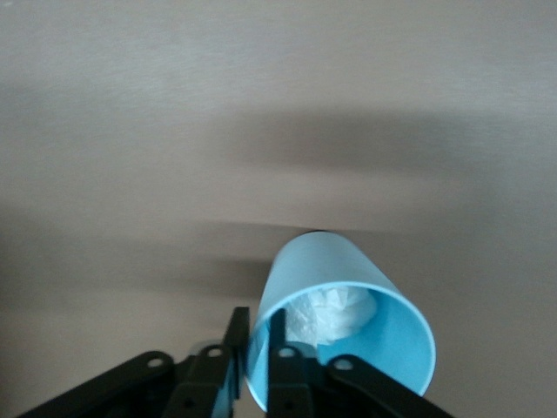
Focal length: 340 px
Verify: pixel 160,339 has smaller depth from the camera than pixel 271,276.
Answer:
no
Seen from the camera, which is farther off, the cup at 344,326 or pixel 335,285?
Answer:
cup at 344,326
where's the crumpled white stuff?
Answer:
inside the blue cup
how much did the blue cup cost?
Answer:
i can't tell what it cost from a photo.
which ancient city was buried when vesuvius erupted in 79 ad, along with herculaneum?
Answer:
that was pompeii, a roman city near modern naples.
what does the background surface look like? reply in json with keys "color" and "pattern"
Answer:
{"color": "greyish beige", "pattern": "plain"}
